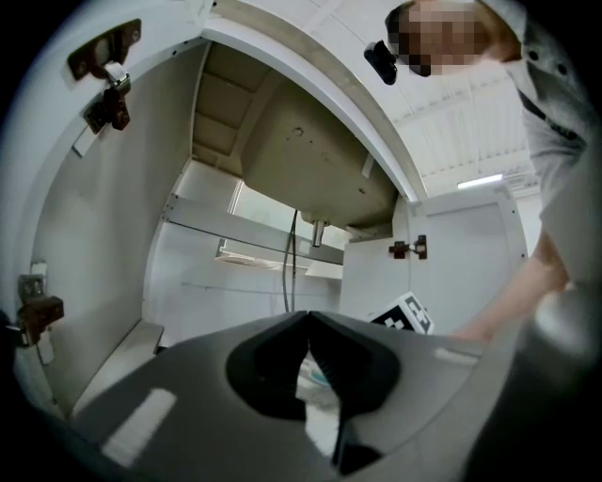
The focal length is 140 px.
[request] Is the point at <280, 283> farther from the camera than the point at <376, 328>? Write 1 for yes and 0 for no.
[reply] 1
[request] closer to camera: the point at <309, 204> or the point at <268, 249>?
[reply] the point at <309, 204>
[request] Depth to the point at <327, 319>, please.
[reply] 8.8 cm
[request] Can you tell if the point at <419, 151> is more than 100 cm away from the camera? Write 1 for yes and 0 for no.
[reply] 1
